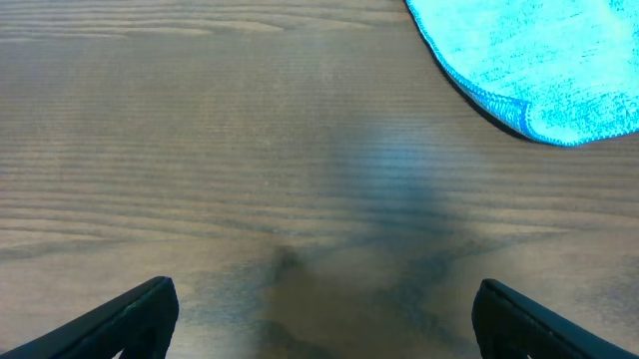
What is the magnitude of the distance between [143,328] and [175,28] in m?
0.274

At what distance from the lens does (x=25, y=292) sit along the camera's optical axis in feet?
0.582

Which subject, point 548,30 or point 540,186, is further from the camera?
point 548,30

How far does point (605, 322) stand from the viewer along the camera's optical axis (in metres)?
0.159

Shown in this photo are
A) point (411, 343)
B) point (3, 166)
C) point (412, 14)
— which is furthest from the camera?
point (412, 14)

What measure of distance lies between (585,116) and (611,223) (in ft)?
0.229

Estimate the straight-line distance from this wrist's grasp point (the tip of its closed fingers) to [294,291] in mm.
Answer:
82

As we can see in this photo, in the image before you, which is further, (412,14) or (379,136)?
(412,14)

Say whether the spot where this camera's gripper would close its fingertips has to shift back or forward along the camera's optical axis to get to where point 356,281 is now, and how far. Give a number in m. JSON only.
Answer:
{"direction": "forward", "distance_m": 0.078}

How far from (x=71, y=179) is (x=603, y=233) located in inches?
12.81

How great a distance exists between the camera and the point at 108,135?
0.227 m

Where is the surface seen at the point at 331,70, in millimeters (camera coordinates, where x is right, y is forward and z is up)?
(8, 248, 84)

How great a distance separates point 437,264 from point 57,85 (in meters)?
0.307

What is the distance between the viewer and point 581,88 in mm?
214

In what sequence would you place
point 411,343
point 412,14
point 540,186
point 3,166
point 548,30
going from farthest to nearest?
1. point 412,14
2. point 548,30
3. point 3,166
4. point 540,186
5. point 411,343

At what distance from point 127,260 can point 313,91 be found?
16.2cm

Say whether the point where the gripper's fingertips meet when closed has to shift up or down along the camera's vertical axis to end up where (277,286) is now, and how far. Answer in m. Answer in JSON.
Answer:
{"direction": "down", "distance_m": 0.024}

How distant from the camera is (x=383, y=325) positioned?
163 mm

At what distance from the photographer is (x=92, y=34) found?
28.1 centimetres

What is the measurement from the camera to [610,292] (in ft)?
0.543

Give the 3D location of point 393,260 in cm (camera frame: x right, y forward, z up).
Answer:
(4.0, 17.8, -4.4)

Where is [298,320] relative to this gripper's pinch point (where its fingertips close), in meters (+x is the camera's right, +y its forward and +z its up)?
(-0.011, 0.070, -0.038)

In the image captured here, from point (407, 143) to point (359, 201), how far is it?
54 mm

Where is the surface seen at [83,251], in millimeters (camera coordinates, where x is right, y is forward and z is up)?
(-139, 187, -42)

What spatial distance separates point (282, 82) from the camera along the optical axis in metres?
0.244

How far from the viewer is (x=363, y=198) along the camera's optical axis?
196mm

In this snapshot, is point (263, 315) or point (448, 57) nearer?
point (263, 315)
